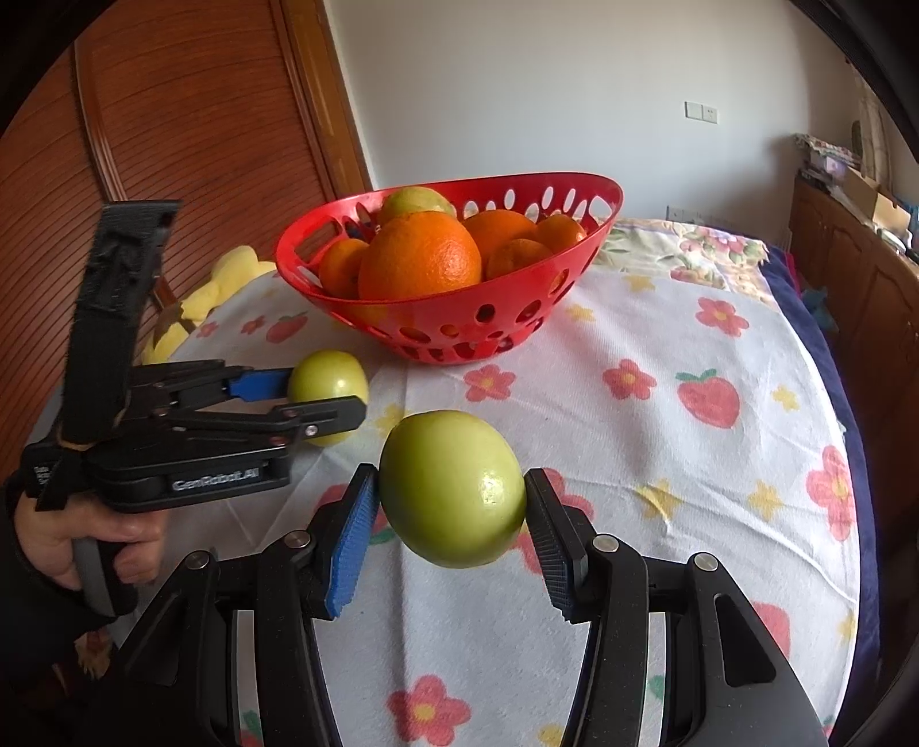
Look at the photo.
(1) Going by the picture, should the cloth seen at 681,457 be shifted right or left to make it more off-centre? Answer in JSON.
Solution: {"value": "right"}
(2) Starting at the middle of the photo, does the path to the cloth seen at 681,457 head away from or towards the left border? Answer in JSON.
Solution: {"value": "away from"}
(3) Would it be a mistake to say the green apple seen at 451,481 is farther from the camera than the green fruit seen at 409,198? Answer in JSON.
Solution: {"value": "yes"}
